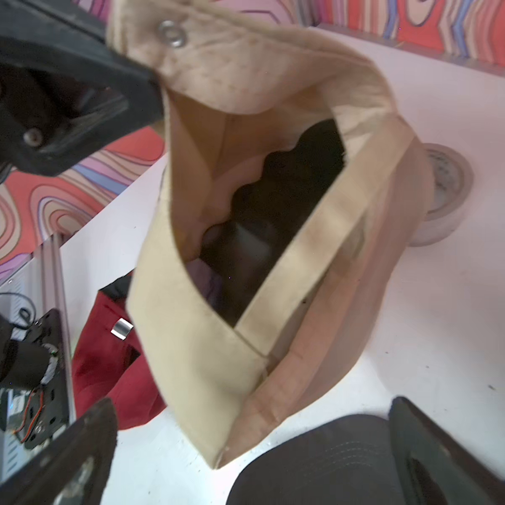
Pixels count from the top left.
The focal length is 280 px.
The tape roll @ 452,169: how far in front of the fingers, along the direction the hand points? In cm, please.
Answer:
23.8 cm.
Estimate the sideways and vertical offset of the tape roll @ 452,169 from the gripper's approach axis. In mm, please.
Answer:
Right 203 mm, up 28 mm.
